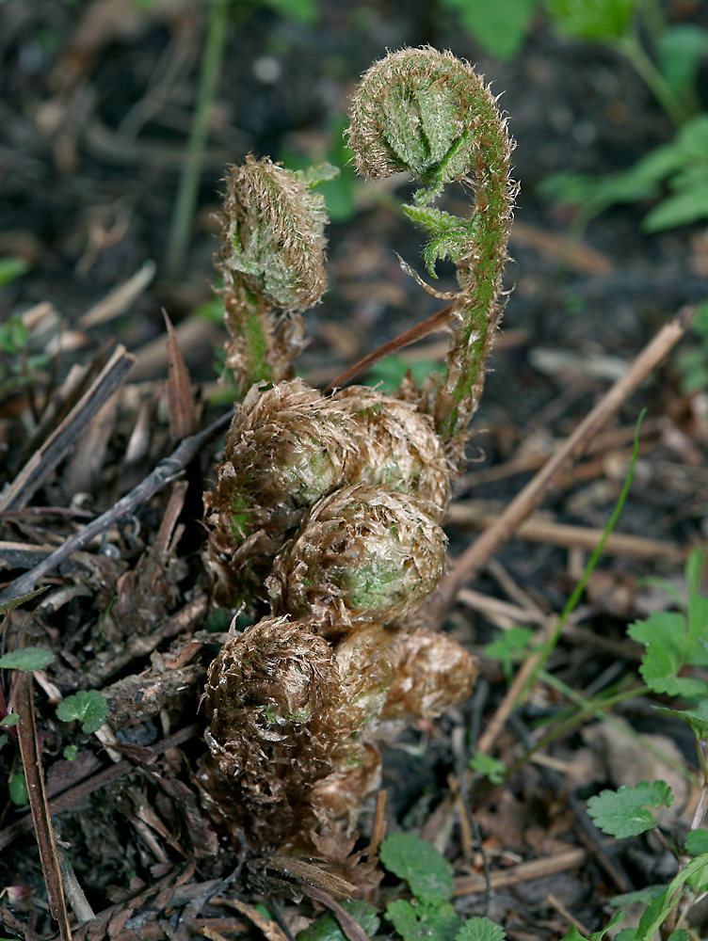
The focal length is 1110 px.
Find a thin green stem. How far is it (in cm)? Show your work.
Location: (587, 569)
Edge pixels: (520, 699), (644, 408)
Size in pixels = √((644 - 520)² + (699 - 408)²) = 316 px
Actual size ≈ 6.4 cm
Distance = focal length × actual size / size in pixels = 1110 × 6.4 / 316 = 22.5 cm
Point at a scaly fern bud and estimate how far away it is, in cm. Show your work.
Location: (269, 263)
Edge pixels: (243, 393), (279, 166)
Size in pixels = √((279 - 243)² + (393 - 166)²) = 230 px
Actual size ≈ 4.0 cm
Distance = focal length × actual size / size in pixels = 1110 × 4.0 / 230 = 19.3 cm
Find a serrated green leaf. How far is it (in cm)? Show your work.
Location: (629, 807)
Edge pixels: (594, 820), (671, 793)
Size in pixels = √((671 - 594)² + (820 - 793)²) = 82 px
Actual size ≈ 1.4 cm
Distance = focal length × actual size / size in pixels = 1110 × 1.4 / 82 = 19.0 cm
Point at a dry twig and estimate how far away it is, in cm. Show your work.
Location: (557, 463)
Edge pixels: (430, 618), (690, 308)
Size in pixels = √((690 - 430)² + (618 - 308)²) = 405 px
Actual size ≈ 9.2 cm
Distance = focal length × actual size / size in pixels = 1110 × 9.2 / 405 = 25.2 cm
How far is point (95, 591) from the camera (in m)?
0.213
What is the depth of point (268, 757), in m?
0.190
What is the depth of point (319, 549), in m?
0.180
